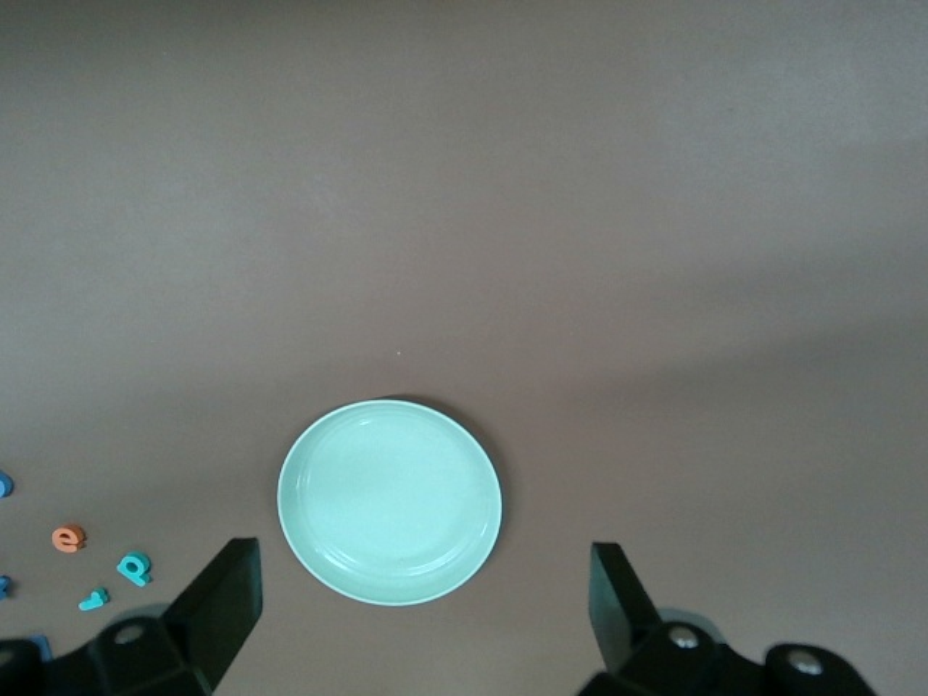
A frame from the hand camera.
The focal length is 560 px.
How far in the gripper's pointing direction does the round pale mint-green plate seen at [392, 500] lie beyond the fingertips? Tell me briefly.
Answer: Still 0.34 m.
Operator question: is the round pale mint-green plate seen at [392, 500] to the gripper's left in this view? (yes/no)
Answer: Yes
